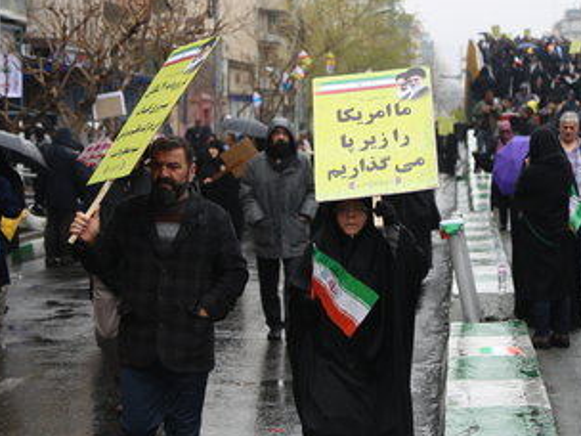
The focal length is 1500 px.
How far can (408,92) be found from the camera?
6.13 m

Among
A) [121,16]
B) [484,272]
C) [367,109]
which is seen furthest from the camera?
[121,16]

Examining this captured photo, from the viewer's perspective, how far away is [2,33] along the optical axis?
105 ft

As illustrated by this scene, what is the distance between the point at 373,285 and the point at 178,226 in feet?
2.91

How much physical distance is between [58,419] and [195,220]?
3.29 meters

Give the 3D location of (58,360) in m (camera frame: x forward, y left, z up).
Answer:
(11.57, 1.76, -1.08)

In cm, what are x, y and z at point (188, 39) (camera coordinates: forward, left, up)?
(3202, 216, 379)

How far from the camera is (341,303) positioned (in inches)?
240

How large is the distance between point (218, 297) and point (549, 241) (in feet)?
16.9

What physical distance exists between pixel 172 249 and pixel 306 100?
6366 centimetres

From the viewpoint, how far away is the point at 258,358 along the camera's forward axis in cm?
1154

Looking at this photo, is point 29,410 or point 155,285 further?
point 29,410

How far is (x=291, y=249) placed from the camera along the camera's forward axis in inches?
485

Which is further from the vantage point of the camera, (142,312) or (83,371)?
(83,371)

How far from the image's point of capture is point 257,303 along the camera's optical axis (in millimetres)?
14990

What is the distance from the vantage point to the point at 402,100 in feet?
20.0

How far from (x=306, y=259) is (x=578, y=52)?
44774 mm

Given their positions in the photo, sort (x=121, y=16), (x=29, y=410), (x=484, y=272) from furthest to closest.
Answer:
(x=121, y=16), (x=484, y=272), (x=29, y=410)

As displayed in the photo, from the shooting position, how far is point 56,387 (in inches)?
410

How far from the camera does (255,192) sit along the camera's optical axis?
1240 centimetres

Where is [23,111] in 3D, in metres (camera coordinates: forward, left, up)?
(25.56, 4.47, 1.78)

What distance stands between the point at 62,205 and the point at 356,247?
1249 cm
